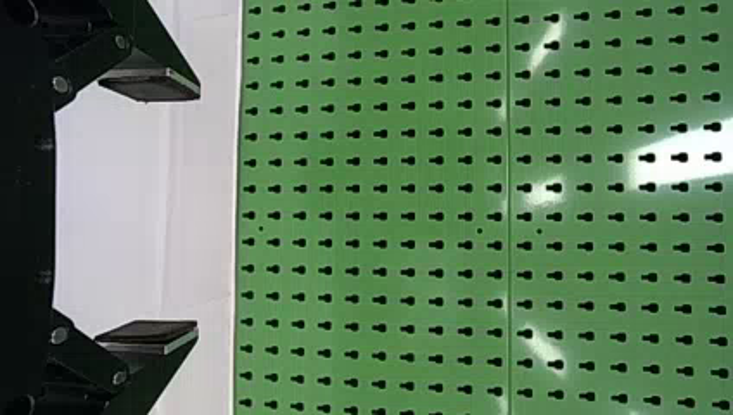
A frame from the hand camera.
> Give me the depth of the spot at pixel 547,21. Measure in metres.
The spot at pixel 547,21 sits about 0.650 metres away.
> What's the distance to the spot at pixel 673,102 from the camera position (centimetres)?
Maybe 61.6 centimetres.
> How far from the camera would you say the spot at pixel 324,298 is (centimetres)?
Its depth is about 68.5 centimetres.
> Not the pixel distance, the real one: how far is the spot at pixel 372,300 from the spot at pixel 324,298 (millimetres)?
Estimated: 90 millimetres.
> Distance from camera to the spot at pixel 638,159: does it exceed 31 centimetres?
yes
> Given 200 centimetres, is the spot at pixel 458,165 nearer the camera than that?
yes
